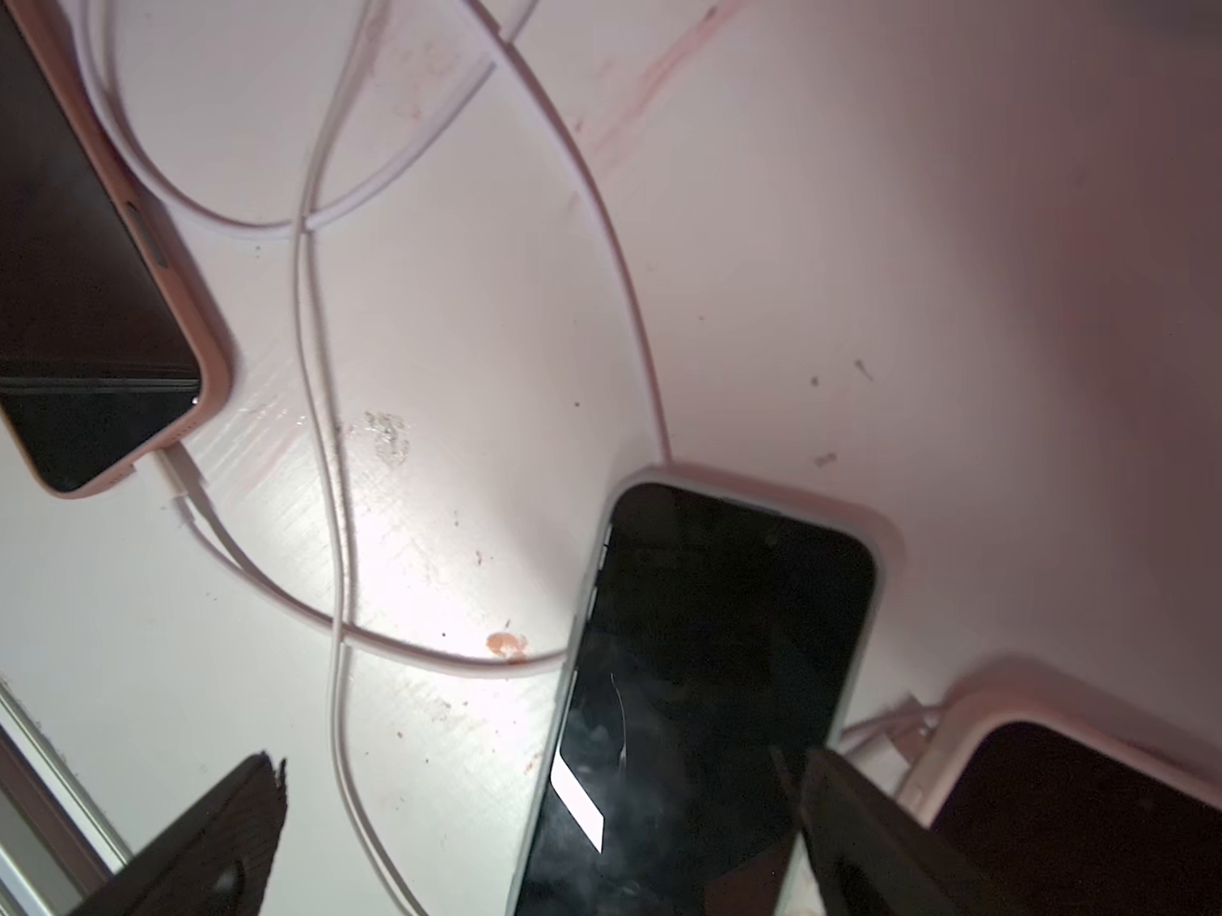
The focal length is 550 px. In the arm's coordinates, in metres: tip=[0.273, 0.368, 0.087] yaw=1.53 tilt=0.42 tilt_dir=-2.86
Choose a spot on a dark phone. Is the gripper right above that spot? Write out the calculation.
Dark phone: pixel (1126, 863)
Where the gripper would land: (566, 645)
Error right in the image ≈ 0.144 m
Error up in the image ≈ -0.043 m
Image right, in the arm's axes = (cos(yaw), sin(yaw)) = (cos(1.53), sin(1.53)) = (0.041, 0.999)
Image up, in the arm's axes = (-sin(yaw), cos(yaw)) = (-0.999, 0.041)
Move = error right × image right + error up × image up = 0.144 × (0.041, 0.999) + (-0.043) × (-0.999, 0.041) = (0.049, 0.142) m
Goal = tip + move = (0.273, 0.368) + (0.049, 0.142) = (0.322, 0.510) m
Length of the move = √(0.049² + 0.142²) = 0.150 m
Lined up (within 0.02 m)? 0.150 ≥ 0.02, so no
